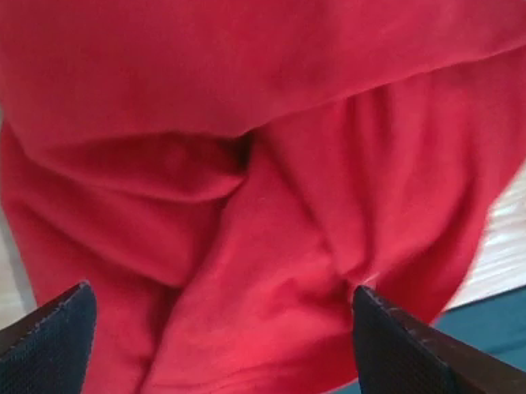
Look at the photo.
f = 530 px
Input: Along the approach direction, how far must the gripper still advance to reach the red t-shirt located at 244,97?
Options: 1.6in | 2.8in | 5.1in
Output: 2.8in
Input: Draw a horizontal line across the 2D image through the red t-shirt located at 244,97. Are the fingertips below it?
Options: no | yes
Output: yes
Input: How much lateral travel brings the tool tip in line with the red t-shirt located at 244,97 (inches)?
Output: Right 0.3in
